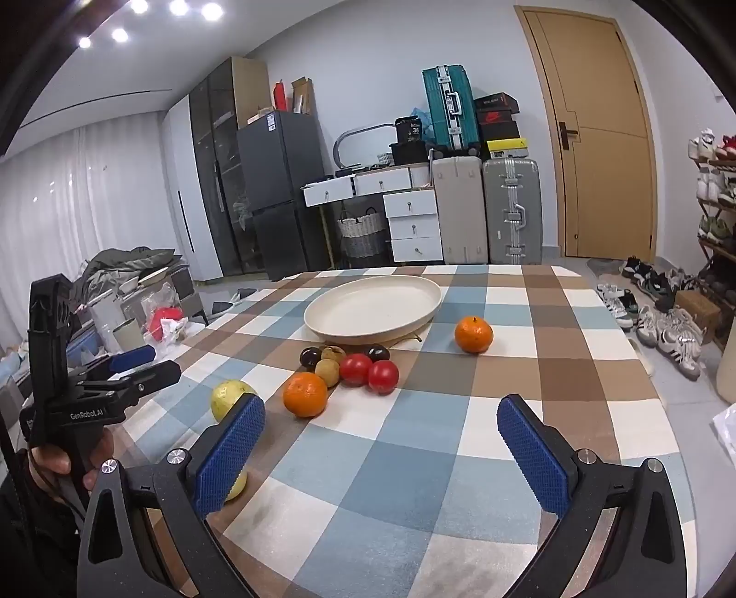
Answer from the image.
How much distance separates the camera from the spot at x=268, y=173? Reply in plain English.
=> It's roughly 7.2ft from the lens.
Estimate how far from the lens the spot at x=220, y=134 is. Reply in plain English.
=> 7.5ft.
What's the distance to the spot at x=219, y=324 from the camera position? Reply in plain English.
=> Roughly 1.9ft.
How far into the scene is the spot at x=362, y=311, counting from the camera? Reply in plain English.
=> The depth is 1.6ft.
Would you say the spot at x=284, y=196 lies more than 20ft from where the camera is? Yes or no?
=> no
Could you figure out which of the spot at x=300, y=163 and the spot at x=221, y=295 is farther away? Reply in plain English.
=> I'd go with the spot at x=221, y=295.
